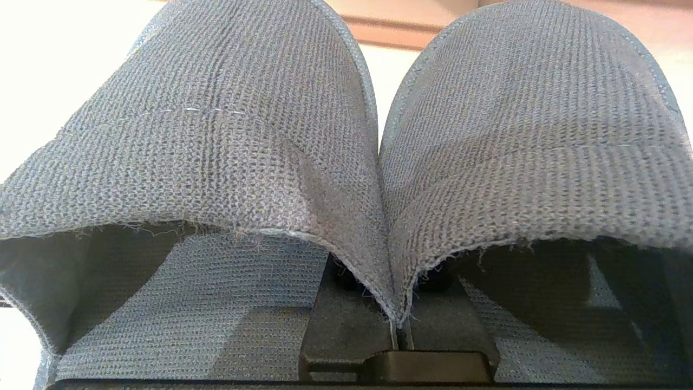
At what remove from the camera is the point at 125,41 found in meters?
0.586

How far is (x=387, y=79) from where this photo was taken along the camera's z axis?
1.855ft
